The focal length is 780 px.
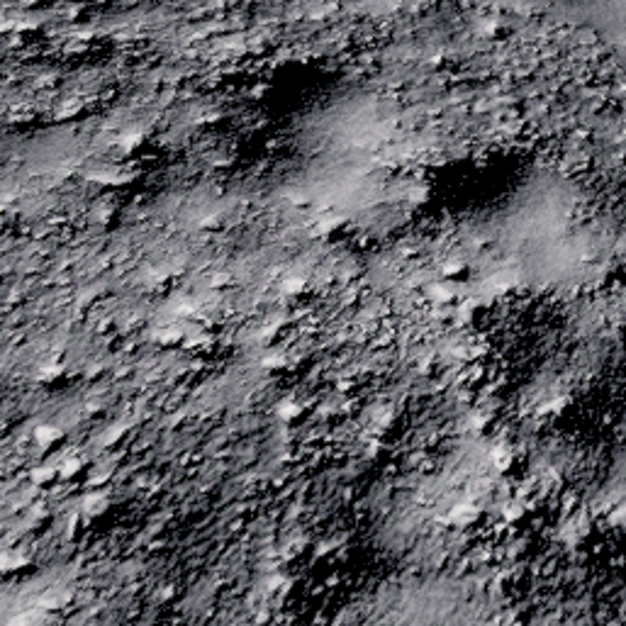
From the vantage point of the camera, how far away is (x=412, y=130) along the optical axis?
369 cm

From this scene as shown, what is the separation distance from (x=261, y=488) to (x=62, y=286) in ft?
3.44

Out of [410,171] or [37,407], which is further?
[410,171]

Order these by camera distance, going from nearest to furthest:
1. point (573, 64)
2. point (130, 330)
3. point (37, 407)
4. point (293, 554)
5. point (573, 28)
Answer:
1. point (293, 554)
2. point (37, 407)
3. point (130, 330)
4. point (573, 64)
5. point (573, 28)

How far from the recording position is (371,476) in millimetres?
2532

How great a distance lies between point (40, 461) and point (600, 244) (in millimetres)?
2367

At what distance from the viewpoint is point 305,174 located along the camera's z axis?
3397 mm

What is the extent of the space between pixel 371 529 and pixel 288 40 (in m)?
2.70

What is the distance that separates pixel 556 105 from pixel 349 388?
2.19 meters

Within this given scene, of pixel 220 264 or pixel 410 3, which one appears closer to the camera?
pixel 220 264

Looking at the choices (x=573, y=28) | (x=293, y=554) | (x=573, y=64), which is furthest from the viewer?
(x=573, y=28)

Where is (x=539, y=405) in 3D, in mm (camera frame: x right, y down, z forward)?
(802, 311, 2770)

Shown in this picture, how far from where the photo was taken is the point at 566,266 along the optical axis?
10.6 ft

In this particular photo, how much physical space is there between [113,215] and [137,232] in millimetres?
135

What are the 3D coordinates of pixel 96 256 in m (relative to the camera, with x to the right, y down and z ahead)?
(-0.80, -0.23, 2.96)

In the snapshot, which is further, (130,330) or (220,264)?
(220,264)

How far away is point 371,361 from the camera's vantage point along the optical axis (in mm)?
2804

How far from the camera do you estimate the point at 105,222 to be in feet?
10.1

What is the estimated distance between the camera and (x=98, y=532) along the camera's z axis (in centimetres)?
233

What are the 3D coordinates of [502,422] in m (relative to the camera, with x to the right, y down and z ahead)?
(0.66, 0.36, 2.71)

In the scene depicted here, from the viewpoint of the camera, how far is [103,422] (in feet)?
8.34

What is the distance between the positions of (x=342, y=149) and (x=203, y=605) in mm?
2051

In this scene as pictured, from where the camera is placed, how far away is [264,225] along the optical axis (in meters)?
3.17
